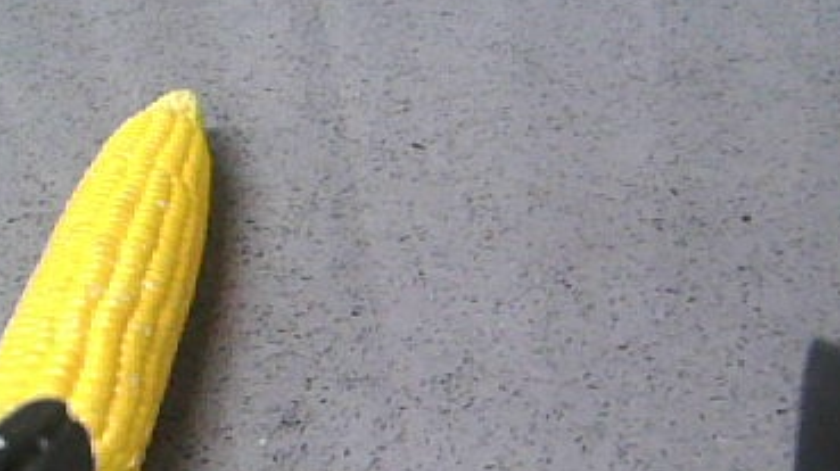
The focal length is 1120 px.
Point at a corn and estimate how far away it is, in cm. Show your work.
Location: (96, 328)
Edge pixels: (42, 257), (183, 320)
Apparent size = sqrt((183 - 42)^2 + (320 - 257)^2) = 154 px
Real size ≈ 4.6 cm
Distance = focal length * real size / apparent size = 1120 * 4.6 / 154 = 33.5 cm
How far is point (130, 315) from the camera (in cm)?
32.2
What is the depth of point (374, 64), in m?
0.48
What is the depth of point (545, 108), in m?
0.45
